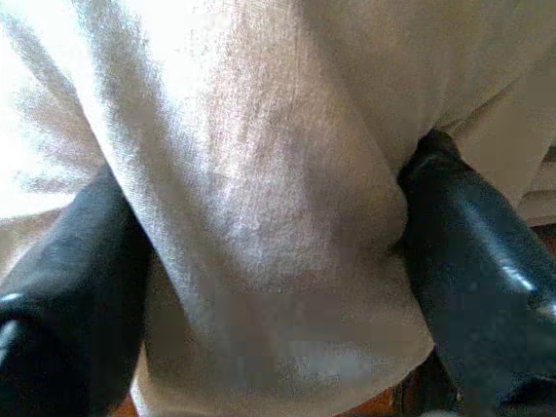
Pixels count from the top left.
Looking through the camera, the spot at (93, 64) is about 60 mm away.
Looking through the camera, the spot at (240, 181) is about 60 mm away.
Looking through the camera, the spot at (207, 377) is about 74 mm away.
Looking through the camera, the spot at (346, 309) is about 75 mm away.
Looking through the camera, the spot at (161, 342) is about 71 mm away.
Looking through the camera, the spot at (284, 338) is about 74 mm away.
